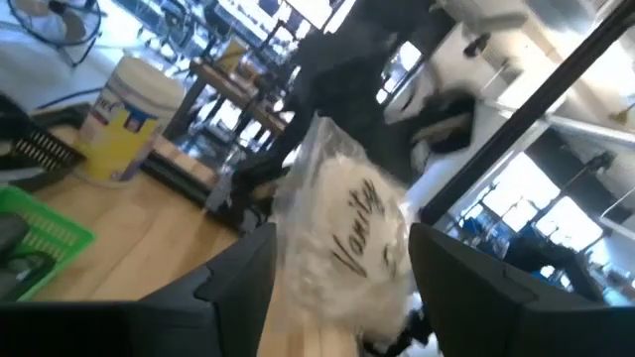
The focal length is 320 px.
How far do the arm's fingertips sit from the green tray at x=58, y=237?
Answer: roughly 427 mm
